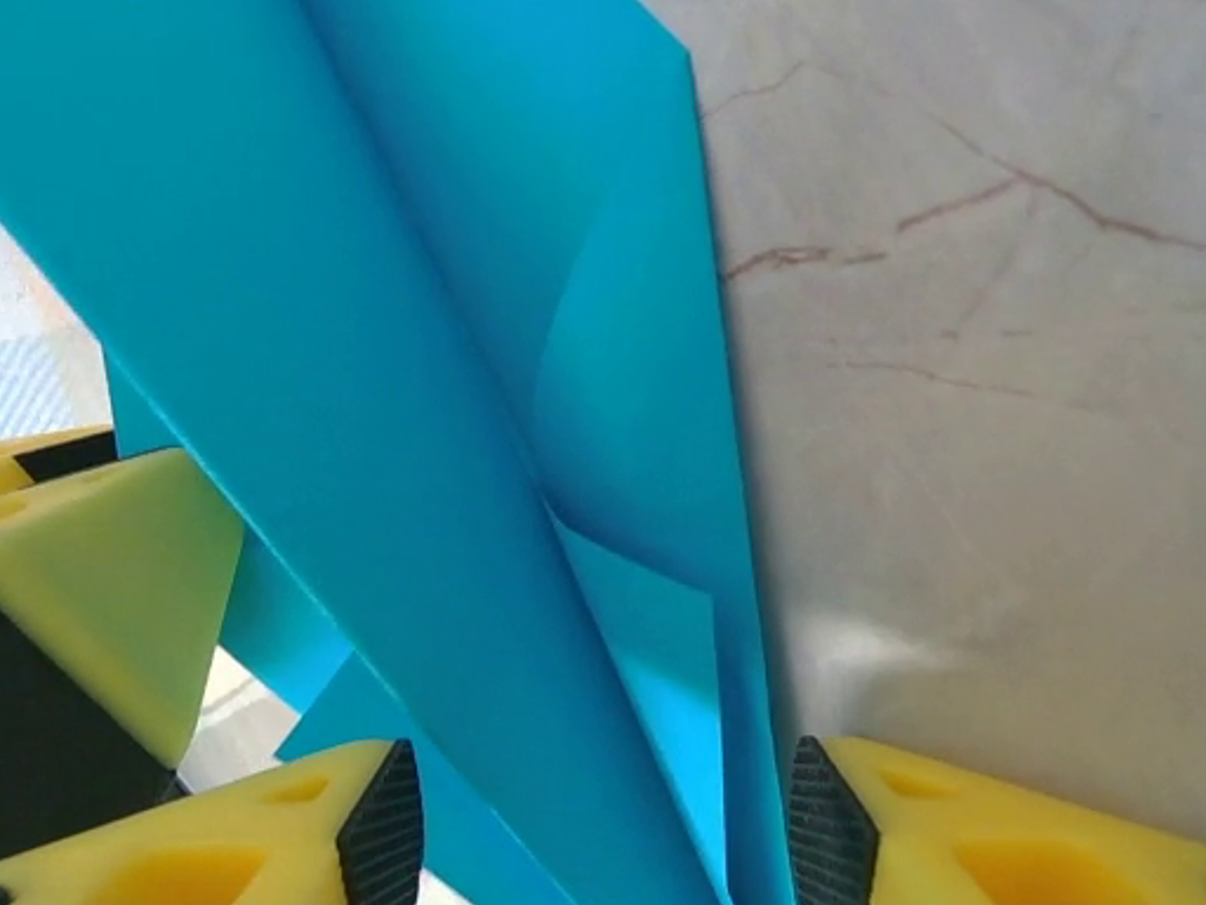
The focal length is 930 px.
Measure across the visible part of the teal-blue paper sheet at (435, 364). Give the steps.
True span ≈ 5.1 cm
Edge pixels: (229, 493), (704, 196)
Apparent span = √((704 - 229)² + (493 - 196)²) = 560 px
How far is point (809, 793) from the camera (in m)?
0.085
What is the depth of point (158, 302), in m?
0.081
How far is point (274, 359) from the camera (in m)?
0.087
